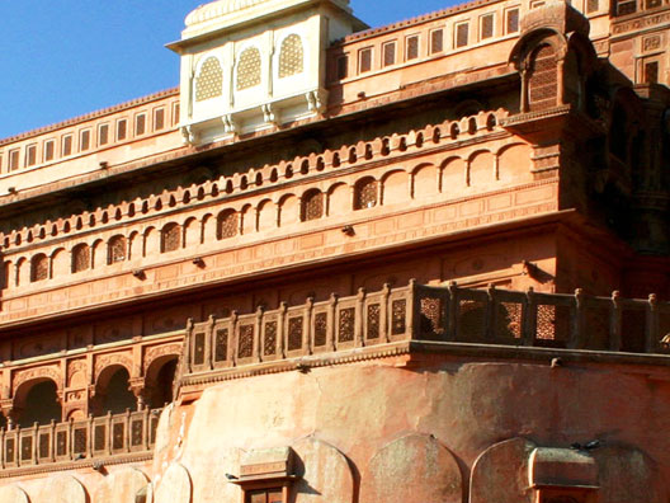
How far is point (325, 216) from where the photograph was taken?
3450cm

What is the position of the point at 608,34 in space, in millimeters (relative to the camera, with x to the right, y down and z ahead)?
(4493, -3555, 34959)

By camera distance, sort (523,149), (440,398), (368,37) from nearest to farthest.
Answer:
(440,398) < (523,149) < (368,37)

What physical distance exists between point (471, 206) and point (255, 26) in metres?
8.27

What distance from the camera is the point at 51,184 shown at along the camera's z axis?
42250 mm

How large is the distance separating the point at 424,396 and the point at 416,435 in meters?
0.46

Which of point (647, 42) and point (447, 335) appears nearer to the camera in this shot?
point (447, 335)

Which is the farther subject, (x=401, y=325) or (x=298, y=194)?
(x=298, y=194)

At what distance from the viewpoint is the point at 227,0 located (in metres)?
39.6

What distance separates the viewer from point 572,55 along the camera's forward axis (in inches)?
1240

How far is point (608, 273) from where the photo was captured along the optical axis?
108 feet

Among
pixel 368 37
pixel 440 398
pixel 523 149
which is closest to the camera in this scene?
pixel 440 398

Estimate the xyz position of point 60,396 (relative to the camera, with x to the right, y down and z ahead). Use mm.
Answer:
(-4959, 2623, 38236)

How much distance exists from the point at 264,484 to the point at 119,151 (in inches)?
704

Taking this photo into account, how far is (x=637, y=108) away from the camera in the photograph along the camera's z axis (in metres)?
33.2

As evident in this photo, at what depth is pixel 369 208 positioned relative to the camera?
33859mm

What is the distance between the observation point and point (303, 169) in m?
35.2

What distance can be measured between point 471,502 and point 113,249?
15705mm

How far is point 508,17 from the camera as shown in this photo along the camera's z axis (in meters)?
35.8

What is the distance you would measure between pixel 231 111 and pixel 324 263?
5825mm

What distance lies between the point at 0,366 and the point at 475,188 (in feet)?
37.7

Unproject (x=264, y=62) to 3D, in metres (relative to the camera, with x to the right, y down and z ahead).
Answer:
(-1.28, -3.43, 38.63)

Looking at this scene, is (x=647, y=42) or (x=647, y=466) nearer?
(x=647, y=466)
